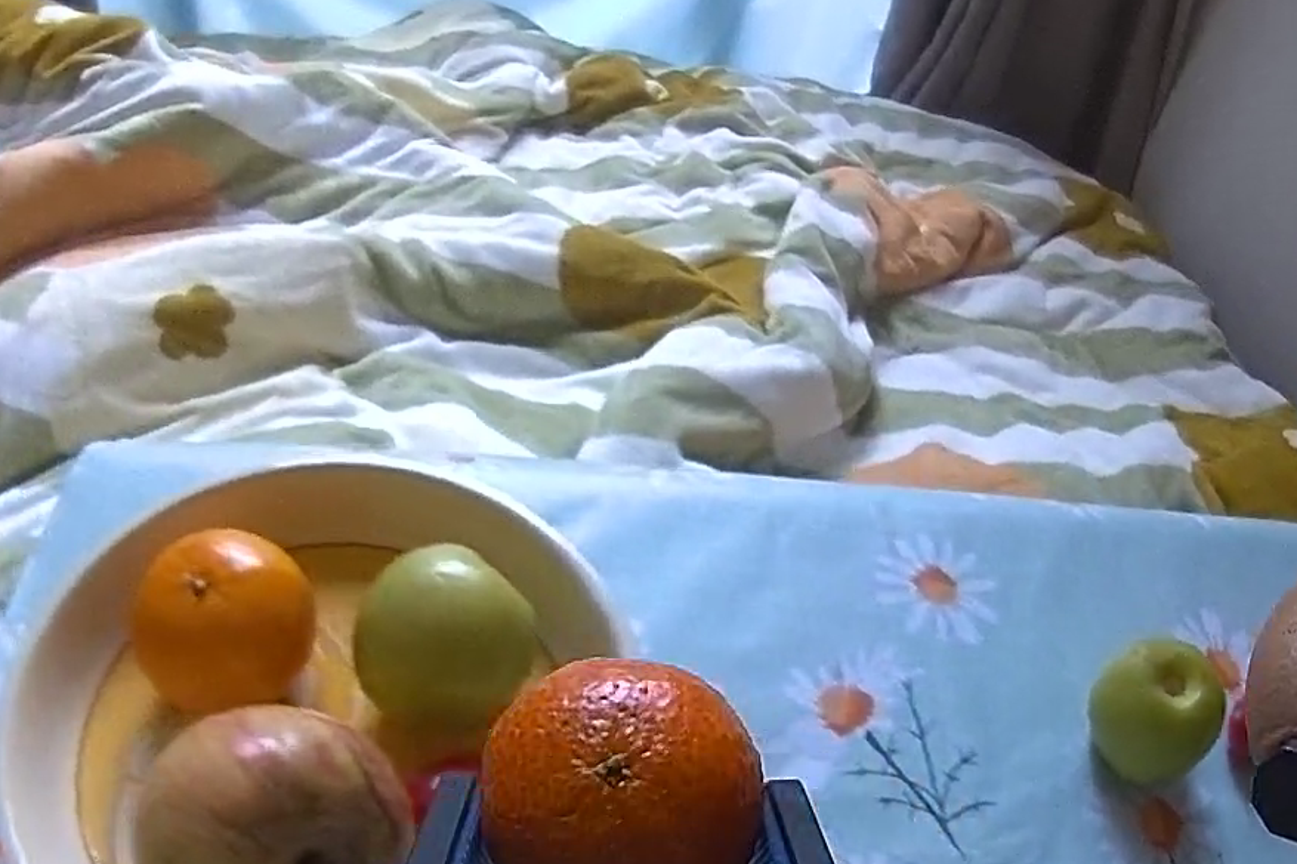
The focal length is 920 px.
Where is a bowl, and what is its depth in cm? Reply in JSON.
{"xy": [39, 700], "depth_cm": 24.1}
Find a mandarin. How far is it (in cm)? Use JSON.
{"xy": [621, 796], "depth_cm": 10.0}
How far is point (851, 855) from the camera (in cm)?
27.6
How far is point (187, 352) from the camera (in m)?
0.629
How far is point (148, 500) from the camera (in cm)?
33.2
